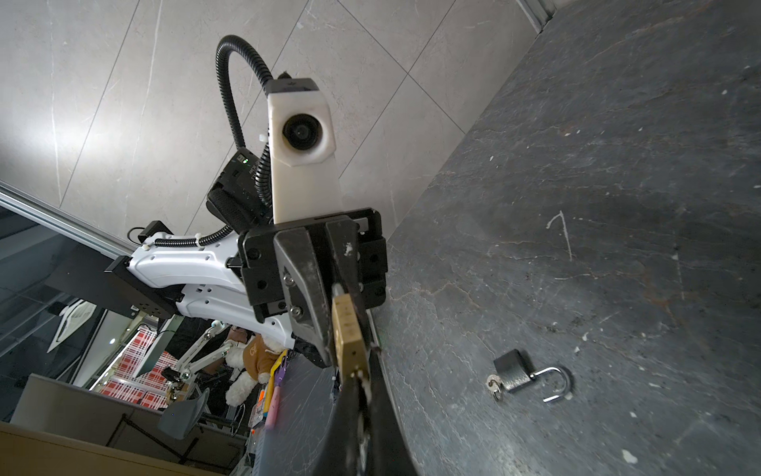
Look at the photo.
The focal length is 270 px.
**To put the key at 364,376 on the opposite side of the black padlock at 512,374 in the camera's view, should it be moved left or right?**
right

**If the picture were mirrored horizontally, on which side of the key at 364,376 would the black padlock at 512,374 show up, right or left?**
left

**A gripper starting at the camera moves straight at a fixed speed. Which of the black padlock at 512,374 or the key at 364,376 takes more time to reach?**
the black padlock

